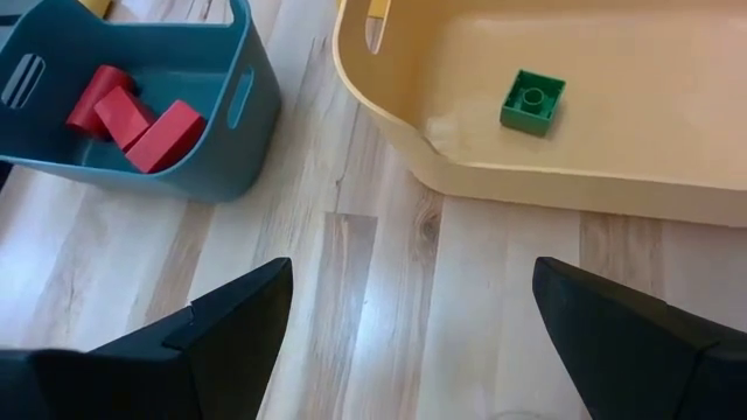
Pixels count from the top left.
(1) Would pushing the red cylinder block at (110, 77) toward the gripper mean moving it rightward in the camera's view?
Solution: yes
(2) If this photo were printed as a transparency, would the teal tray at (199, 64) appear on the left or right when viewed face-up?
Solution: left
(3) With columns numbered from the right edge, is the column shift that would bring the teal tray at (199, 64) to the centre positive or negative?
Solution: negative
(4) Does the red cylinder block at (110, 77) fall inside the right half of the frame?
Solution: no
